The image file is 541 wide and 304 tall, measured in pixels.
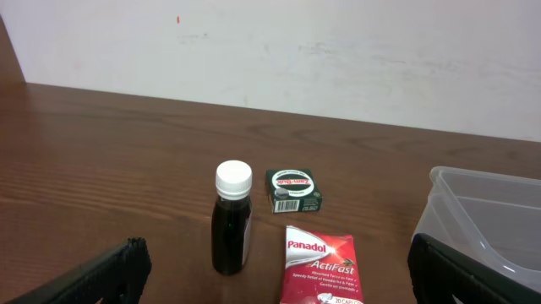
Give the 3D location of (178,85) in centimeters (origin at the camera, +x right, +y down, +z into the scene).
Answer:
(-20.5, -14.6, 59.8)

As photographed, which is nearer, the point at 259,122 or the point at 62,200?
the point at 62,200

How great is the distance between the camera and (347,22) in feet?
1.662

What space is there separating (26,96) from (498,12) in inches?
36.25

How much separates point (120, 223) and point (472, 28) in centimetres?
64.9

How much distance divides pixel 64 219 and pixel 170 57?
0.379 metres

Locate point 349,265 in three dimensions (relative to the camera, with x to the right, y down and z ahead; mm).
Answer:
(71, 104, 253)

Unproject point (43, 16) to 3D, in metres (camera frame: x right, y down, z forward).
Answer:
(-0.458, -0.273, 0.543)

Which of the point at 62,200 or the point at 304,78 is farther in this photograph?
the point at 304,78

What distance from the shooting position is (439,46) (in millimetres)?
519

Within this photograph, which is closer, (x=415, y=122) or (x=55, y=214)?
(x=55, y=214)

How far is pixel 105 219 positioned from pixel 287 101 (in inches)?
16.19

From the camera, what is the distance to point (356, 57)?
53.9 centimetres

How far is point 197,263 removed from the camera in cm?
27.4

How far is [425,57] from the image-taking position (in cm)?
53.1

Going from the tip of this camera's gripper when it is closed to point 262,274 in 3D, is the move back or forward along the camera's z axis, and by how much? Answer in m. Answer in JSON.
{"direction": "forward", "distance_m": 0.176}

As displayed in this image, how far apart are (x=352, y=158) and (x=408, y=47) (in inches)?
9.77

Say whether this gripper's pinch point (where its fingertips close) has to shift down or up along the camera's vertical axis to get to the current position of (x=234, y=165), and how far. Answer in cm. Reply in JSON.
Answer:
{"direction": "up", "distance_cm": 2.3}

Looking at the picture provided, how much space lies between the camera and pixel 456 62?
532 mm

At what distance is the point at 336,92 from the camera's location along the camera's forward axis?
58.0cm

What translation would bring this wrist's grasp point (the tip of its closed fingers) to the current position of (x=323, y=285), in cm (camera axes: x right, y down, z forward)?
(4.4, 7.9, 13.6)

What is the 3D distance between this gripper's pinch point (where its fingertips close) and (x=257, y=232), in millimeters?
230

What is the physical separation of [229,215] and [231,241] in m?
0.029

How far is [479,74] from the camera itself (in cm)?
54.2

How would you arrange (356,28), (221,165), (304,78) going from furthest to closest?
(304,78) → (356,28) → (221,165)

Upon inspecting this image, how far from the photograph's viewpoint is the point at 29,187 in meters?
0.339

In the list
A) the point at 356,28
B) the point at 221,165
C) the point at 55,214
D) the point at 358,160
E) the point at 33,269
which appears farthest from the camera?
the point at 356,28
